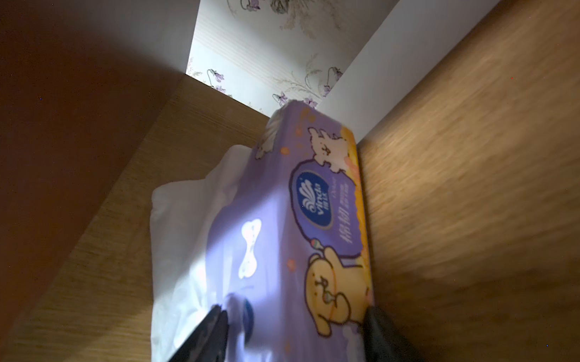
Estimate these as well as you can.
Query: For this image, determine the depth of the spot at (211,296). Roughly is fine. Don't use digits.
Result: One hundred one millimetres
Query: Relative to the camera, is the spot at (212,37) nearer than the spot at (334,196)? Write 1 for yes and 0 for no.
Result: 0
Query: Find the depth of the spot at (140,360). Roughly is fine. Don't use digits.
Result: One hundred thirty-four millimetres
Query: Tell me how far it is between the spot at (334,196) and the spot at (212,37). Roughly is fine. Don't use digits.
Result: Three hundred thirty-three millimetres
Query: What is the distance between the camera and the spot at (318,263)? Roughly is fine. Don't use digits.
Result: Ninety-one millimetres
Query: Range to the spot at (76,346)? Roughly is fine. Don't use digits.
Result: One hundred twenty-five millimetres
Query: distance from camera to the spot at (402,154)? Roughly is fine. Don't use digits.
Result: One hundred twenty millimetres
